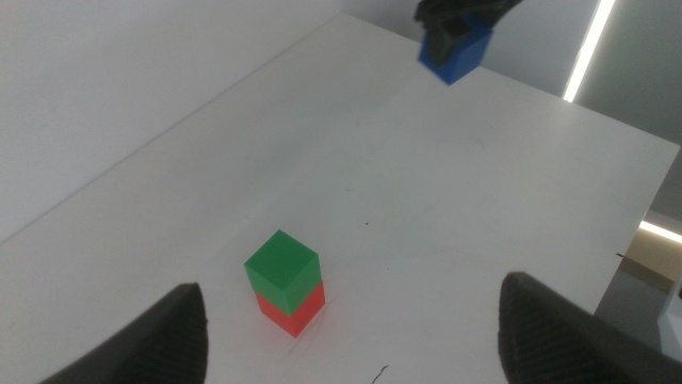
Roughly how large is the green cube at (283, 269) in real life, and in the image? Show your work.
True span ≈ 6.4 cm
Opposite edges: (259, 249), (309, 292)
Span in the image = √((309 - 259)² + (292 - 249)²) = 66 px
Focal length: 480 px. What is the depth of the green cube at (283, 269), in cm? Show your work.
Depth = focal length · true span / span in the image = 480 · 6.4 / 66 = 46.5 cm
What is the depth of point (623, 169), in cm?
63.6
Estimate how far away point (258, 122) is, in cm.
77.1
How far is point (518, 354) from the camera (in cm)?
10.8
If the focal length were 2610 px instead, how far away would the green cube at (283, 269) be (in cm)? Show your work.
Depth = focal length · true span / span in the image = 2610 · 6.4 / 66 = 253.1 cm
